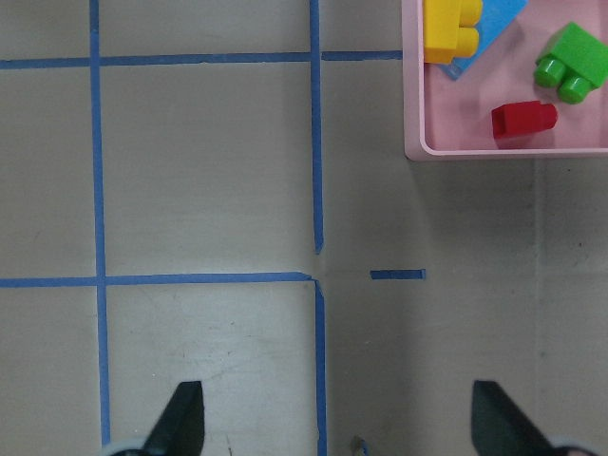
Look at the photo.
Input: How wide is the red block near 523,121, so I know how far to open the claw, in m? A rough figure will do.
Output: Maybe 0.04 m.
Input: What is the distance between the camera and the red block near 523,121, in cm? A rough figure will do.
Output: 44 cm, roughly.
